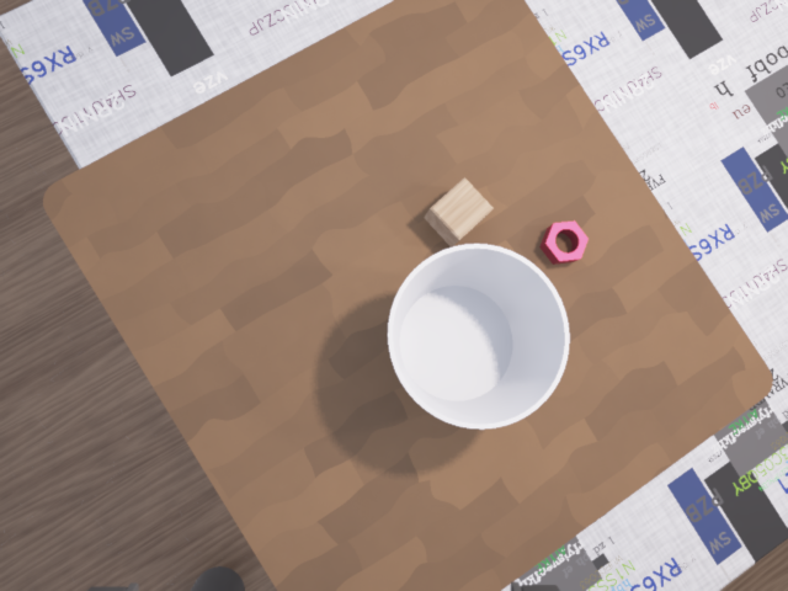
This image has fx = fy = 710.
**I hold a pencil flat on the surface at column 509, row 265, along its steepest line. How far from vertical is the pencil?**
10°

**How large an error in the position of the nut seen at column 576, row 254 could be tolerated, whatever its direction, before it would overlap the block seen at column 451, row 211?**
4cm

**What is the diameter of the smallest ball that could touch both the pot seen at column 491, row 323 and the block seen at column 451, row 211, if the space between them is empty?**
2cm

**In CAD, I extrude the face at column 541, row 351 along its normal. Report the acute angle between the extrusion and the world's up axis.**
79°

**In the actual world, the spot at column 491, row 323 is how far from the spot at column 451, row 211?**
8cm

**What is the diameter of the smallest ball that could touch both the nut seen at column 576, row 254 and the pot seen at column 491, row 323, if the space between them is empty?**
4cm

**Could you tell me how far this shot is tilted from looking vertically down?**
10°

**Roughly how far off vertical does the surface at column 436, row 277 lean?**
11°

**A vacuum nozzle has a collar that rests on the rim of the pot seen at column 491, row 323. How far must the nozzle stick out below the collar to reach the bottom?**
6cm

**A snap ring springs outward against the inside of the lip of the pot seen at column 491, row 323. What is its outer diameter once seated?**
10cm

